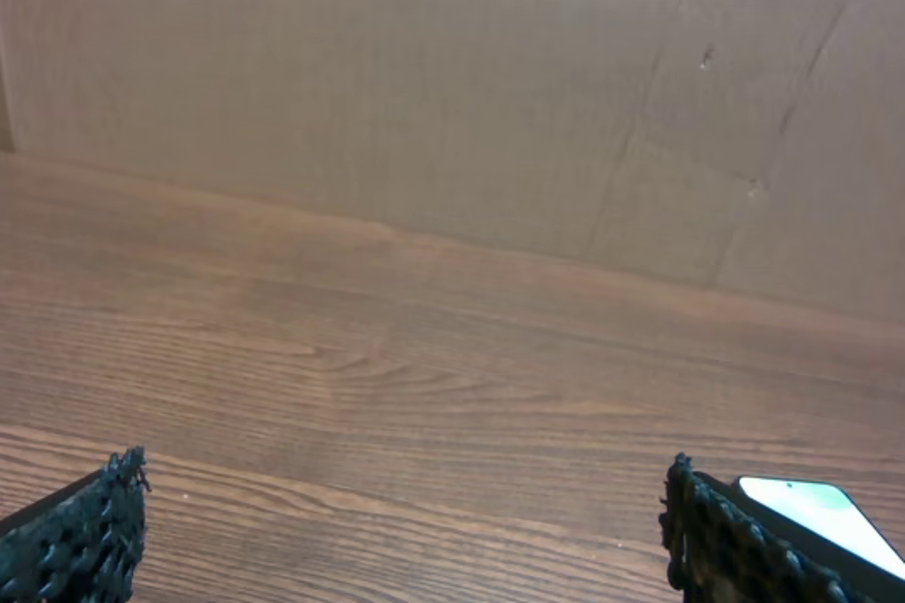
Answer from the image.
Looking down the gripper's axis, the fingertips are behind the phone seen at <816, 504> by 176 millimetres.
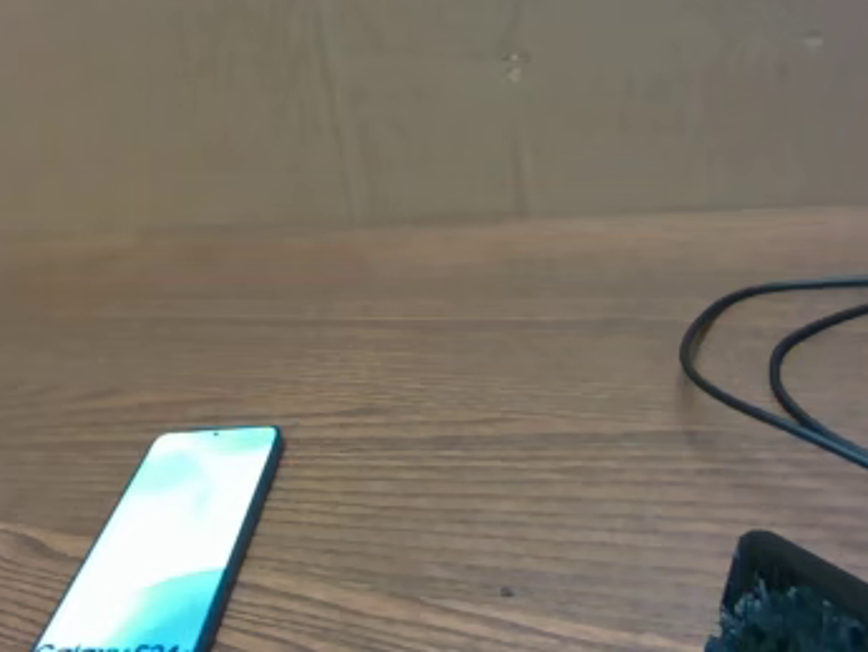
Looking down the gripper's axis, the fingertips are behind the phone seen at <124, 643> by 161 millimetres.
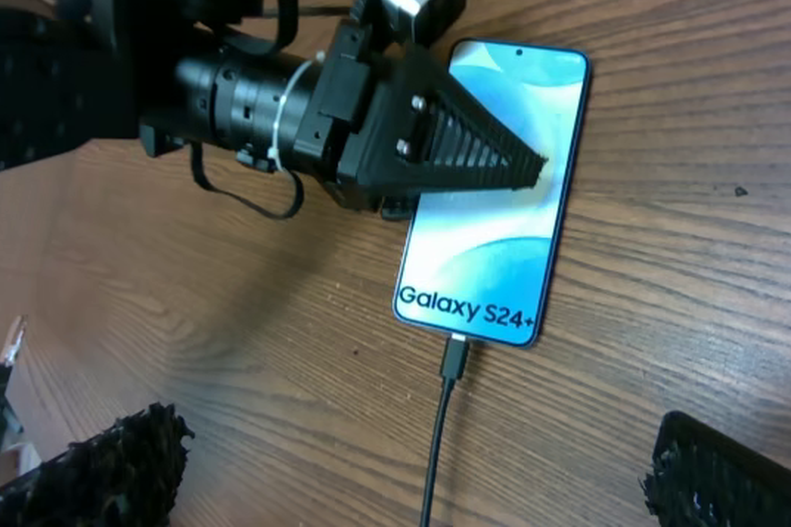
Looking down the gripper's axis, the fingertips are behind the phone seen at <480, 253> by 167 millimetres.
